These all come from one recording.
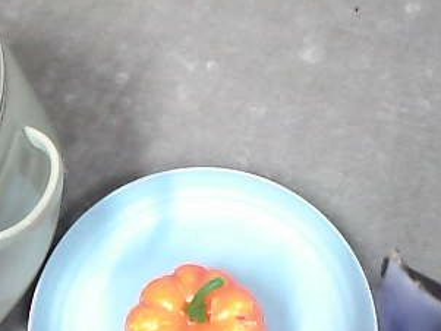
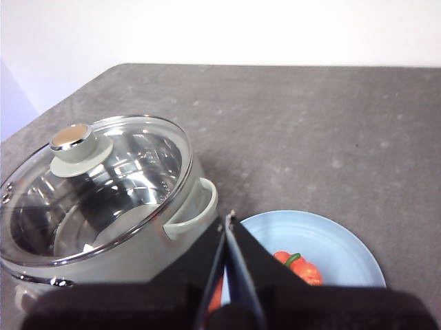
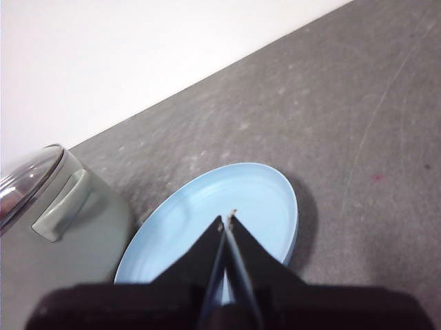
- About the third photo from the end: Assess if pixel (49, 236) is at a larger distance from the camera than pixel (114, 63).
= no
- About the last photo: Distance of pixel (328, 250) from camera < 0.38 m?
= yes
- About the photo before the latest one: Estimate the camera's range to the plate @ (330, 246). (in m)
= 0.379
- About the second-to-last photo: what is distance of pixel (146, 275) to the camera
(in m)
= 0.316
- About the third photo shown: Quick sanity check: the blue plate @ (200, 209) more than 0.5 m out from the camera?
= no
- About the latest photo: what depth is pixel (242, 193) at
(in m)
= 0.347
